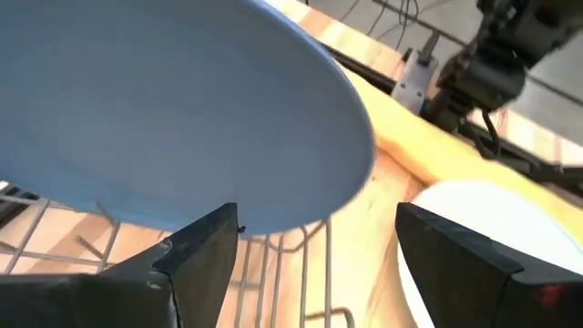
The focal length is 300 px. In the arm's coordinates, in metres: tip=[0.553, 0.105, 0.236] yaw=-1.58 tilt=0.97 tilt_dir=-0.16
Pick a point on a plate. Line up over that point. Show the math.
Plate: at (483, 206)
Spot straight below the gripper: (255, 315)
Offset right in the picture ~ 0.300 m
Offset up in the picture ~ 0.139 m
Picture right, in the arm's axes = (cos(yaw), sin(yaw)) = (cos(-1.58), sin(-1.58)) = (-0.009, -1.000)
Picture up, in the arm's axes = (-sin(yaw), cos(yaw)) = (1.000, -0.009)
Move = offset right * picture right + offset up * picture up = 0.300 * (-0.009, -1.000) + 0.139 * (1.000, -0.009) = (0.136, -0.301) m
New position = tip + move = (0.553, 0.105) + (0.136, -0.301) = (0.689, -0.196) m
Length of the move = sqrt(0.136**2 + (-0.301)**2) = 0.330 m
Lined up already (within 0.02 m)? 0.330 >= 0.02, so no
